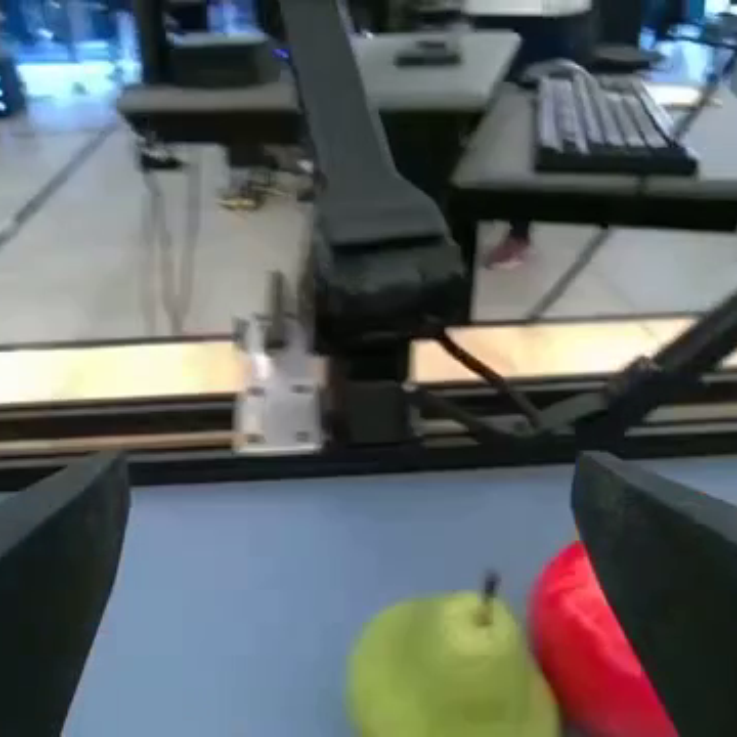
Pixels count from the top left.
Input: Imagine looking back at the camera from the far side of the scene. Would the red apple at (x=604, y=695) be on your right or left compared to the pear?
Output: left
Input: Would nudging the red apple a little to the right in the camera's view make the gap between the red apple and the gripper larger or smaller?
Output: larger
